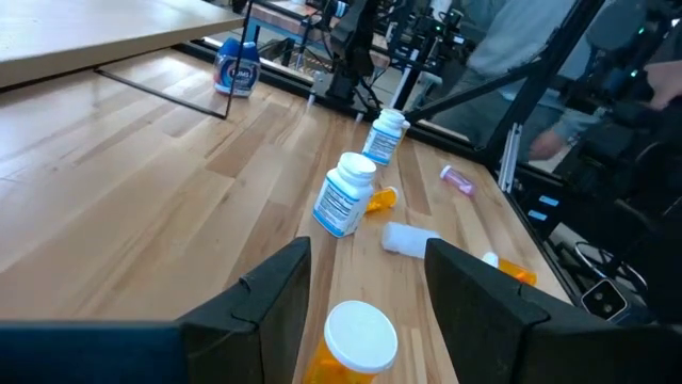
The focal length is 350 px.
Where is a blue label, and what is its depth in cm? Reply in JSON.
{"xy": [343, 197], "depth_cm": 35.9}
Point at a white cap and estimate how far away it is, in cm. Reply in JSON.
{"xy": [357, 340], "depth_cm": 19.9}
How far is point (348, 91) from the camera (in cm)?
72.8
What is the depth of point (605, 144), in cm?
74.8
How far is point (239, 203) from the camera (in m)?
0.37
